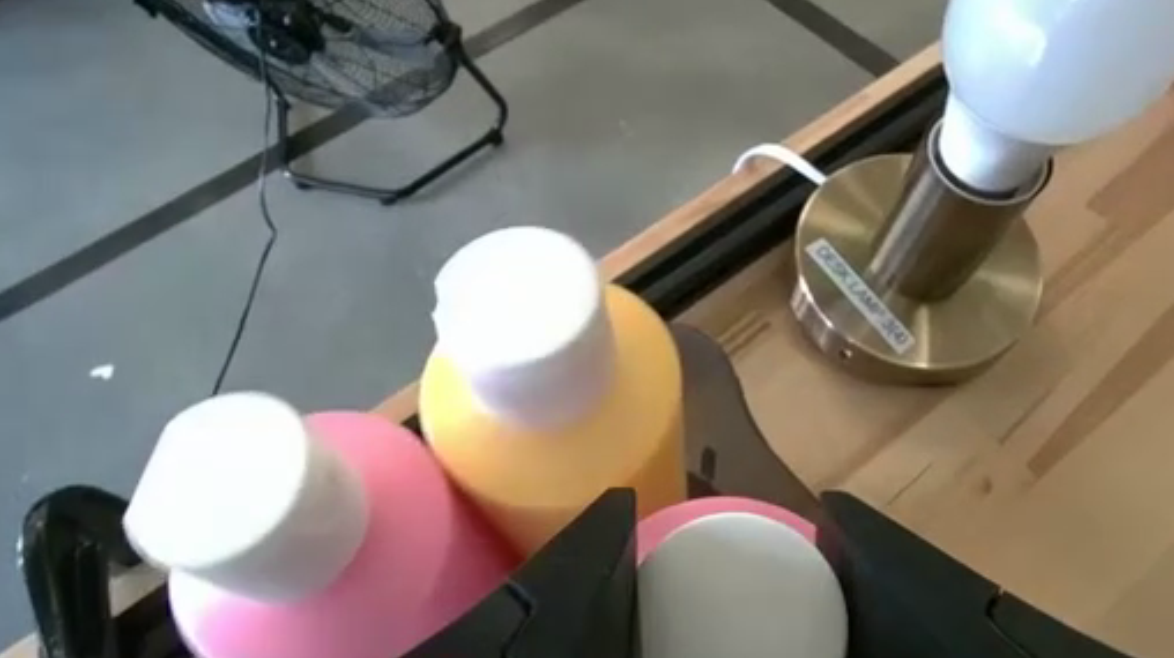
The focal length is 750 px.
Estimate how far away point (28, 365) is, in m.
1.36
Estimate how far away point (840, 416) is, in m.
0.28
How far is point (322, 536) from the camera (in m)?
0.11
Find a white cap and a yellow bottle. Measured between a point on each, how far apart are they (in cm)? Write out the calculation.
White cap: pixel (248, 511), depth ≈ 10.0 cm
Yellow bottle: pixel (551, 382), depth ≈ 11.5 cm
Offset in the image plane ≈ 4.3 cm
Depth offset = 11.5 − 10.0 = 1.5 cm
Total distance = √(offset in the image plane² + depth offset²) = √(4.3² + 1.5²) = 4.6 cm
